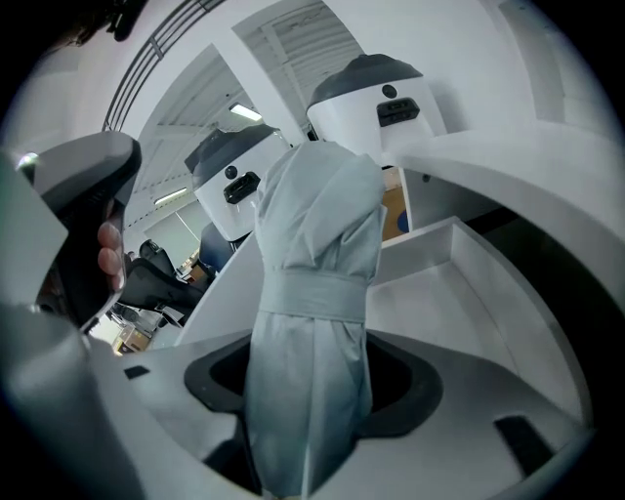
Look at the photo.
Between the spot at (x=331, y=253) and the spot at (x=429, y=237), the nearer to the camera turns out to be the spot at (x=331, y=253).
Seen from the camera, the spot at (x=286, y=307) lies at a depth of 7 centimeters.
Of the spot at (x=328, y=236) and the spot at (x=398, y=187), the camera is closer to the spot at (x=328, y=236).
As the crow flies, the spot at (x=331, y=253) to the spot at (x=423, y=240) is 20 centimeters.
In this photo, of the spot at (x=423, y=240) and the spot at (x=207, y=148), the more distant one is the spot at (x=207, y=148).
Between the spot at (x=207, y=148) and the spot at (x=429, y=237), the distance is 76 centimeters.
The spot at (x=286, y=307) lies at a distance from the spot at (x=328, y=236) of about 4 centimeters.
